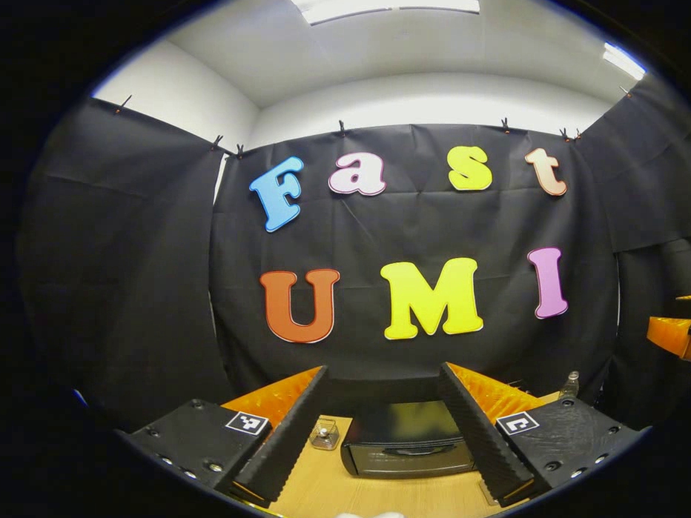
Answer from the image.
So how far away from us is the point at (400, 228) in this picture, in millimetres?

828mm

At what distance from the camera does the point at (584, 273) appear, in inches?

23.0in

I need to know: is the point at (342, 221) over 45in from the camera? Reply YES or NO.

NO

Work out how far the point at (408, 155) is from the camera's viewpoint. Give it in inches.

34.9in

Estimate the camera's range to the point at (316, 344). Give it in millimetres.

773mm

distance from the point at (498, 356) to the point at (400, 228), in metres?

0.637m

